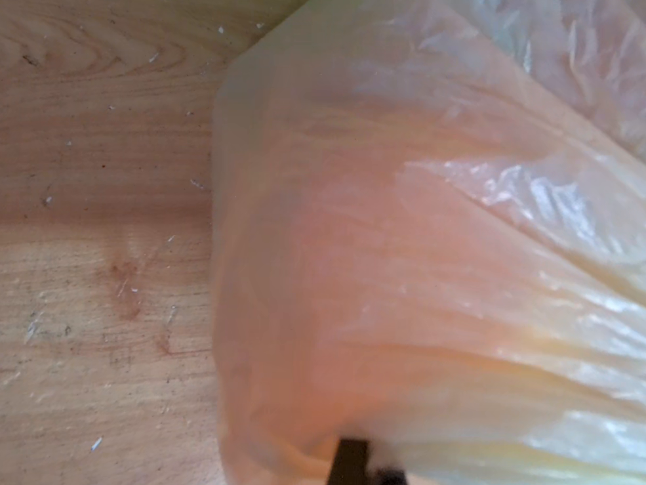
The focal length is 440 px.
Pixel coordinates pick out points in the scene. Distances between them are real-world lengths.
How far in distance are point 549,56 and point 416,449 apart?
0.292 feet

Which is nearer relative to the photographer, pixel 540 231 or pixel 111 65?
pixel 540 231

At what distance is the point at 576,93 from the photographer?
94 mm

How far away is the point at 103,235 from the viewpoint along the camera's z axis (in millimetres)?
206

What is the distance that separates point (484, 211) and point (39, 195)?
0.638ft

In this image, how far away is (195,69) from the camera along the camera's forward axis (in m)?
0.208

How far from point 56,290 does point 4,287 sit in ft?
0.064

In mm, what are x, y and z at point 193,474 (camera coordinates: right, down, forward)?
(-56, 95, 214)

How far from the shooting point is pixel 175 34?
20.7 centimetres

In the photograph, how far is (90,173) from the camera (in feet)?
0.671

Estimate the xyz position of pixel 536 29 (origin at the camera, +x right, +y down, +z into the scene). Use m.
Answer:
(0.055, -0.052, 0.105)

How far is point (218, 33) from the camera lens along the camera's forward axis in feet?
0.685

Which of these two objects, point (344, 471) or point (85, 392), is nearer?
point (344, 471)

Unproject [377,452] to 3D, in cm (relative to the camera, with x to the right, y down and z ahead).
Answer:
(1.0, 3.6, 8.5)

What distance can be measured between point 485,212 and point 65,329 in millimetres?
191

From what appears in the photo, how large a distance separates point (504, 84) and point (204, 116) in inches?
6.05

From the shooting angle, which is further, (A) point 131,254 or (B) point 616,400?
(A) point 131,254

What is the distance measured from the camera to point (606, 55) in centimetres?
9.6

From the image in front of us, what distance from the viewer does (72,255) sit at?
205 mm

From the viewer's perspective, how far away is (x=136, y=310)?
20.9 cm

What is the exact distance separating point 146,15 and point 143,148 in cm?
5.8
